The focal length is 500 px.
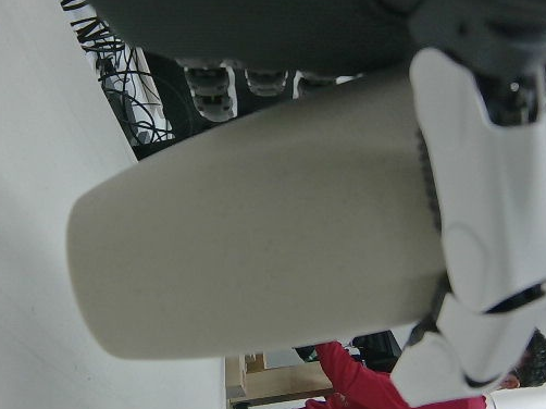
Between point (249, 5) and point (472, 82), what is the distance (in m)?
0.036

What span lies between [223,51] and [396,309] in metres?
0.064

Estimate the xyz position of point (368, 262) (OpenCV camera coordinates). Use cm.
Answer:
(2.0, 1.2, 10.5)

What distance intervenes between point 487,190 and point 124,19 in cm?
6.5

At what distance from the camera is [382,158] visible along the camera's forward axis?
4.11 inches

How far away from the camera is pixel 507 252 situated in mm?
80

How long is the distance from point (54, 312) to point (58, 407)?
0.079 m

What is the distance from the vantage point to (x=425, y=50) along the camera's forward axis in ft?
0.256

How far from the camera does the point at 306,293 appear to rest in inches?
4.31

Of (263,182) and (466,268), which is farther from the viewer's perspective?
(263,182)

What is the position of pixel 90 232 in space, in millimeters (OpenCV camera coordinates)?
(-46, 7, 126)

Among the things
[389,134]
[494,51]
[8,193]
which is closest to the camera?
[494,51]

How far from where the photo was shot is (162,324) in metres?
0.122

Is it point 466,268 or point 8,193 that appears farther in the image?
point 8,193

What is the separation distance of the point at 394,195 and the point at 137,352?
7.5 cm

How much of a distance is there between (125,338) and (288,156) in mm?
62

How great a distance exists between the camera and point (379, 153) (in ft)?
0.343

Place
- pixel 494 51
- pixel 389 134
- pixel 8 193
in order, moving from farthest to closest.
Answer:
pixel 8 193, pixel 389 134, pixel 494 51

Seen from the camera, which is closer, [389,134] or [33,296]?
[389,134]

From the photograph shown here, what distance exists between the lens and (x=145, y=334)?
124 millimetres

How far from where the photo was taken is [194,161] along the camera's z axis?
120 millimetres

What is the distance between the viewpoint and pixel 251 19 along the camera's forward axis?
0.271ft

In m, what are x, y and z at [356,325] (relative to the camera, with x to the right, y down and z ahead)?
(0.018, 0.027, 0.112)
